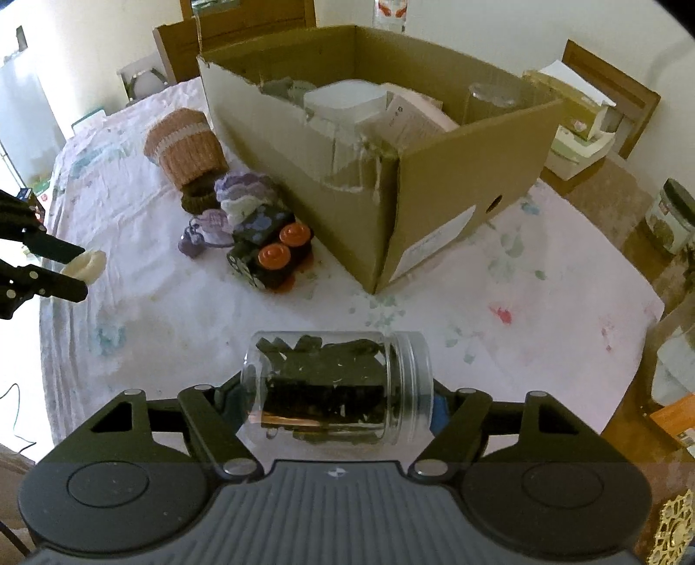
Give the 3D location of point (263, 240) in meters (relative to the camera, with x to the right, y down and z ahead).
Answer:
(-0.046, -0.036, 0.197)

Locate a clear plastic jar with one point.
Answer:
(334, 387)

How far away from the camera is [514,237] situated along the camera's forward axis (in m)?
0.236

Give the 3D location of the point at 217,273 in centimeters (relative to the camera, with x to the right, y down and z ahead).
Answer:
(-8.5, -1.8, 22.0)

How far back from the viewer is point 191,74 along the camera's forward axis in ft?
1.734

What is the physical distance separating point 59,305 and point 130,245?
8.8cm

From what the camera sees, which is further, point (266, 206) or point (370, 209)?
point (266, 206)

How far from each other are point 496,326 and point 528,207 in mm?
144

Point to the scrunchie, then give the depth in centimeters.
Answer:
(91, 264), 18.1 centimeters

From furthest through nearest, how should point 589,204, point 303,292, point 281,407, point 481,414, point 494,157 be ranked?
point 589,204 → point 303,292 → point 494,157 → point 281,407 → point 481,414

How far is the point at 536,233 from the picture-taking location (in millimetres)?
240

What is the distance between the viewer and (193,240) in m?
0.214

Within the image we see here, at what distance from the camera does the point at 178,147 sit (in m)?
0.246

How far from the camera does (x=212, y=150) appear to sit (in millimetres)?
264

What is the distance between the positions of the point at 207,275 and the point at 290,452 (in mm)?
137

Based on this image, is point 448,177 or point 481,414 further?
point 448,177

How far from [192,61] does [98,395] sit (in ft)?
2.257

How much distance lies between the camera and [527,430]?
6.3 cm

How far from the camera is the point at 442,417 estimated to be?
0.330 ft
